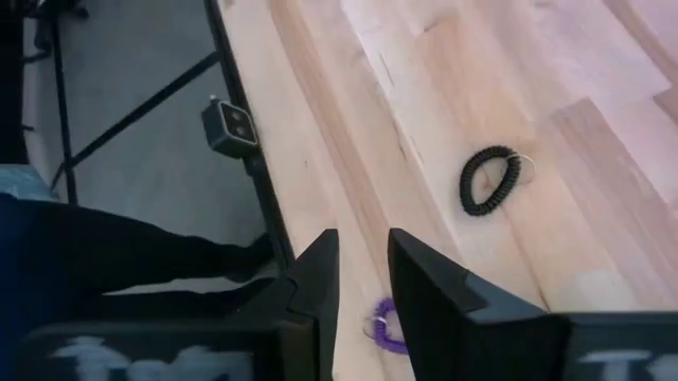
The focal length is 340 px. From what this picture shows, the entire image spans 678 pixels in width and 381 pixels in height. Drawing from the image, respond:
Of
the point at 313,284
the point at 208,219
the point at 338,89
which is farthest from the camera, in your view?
the point at 208,219

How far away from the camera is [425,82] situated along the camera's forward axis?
1.007 ft

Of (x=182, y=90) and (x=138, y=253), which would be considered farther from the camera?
(x=182, y=90)

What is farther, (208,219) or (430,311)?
(208,219)

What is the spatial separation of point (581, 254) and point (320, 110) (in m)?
0.250

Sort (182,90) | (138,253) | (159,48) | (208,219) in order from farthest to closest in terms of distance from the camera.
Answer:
(159,48) > (182,90) > (208,219) > (138,253)

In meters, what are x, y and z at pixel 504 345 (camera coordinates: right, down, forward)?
(0.023, 0.022, 0.047)

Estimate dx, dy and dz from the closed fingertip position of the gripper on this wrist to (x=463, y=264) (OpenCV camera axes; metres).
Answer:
(0.088, 0.041, 0.160)

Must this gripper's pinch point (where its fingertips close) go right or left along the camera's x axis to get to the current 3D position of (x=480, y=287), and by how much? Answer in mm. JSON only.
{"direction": "right", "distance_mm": 18}

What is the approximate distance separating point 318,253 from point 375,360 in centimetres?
23.8

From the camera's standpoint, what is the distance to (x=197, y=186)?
1.508 metres

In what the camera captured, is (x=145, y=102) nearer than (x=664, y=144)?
No

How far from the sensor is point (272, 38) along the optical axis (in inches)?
15.31

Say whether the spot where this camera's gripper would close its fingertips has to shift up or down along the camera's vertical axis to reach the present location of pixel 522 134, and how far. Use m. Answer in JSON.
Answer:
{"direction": "up", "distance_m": 0.060}

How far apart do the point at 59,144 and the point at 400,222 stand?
247.1cm

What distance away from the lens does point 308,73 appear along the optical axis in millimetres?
361

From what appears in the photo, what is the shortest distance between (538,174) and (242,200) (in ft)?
4.118

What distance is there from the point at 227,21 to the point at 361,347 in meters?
0.400

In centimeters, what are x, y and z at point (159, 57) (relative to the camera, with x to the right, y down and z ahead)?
(-93.3, -68.7, 179.3)

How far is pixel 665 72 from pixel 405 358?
0.279 meters

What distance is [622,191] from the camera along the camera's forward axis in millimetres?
235

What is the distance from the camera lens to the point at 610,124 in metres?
0.244

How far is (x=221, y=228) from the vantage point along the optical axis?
1.409 meters

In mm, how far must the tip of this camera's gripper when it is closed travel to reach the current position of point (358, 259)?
200

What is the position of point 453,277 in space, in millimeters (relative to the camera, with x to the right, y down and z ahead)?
(24, 19, 72)

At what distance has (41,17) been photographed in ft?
7.397

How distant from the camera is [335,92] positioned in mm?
344
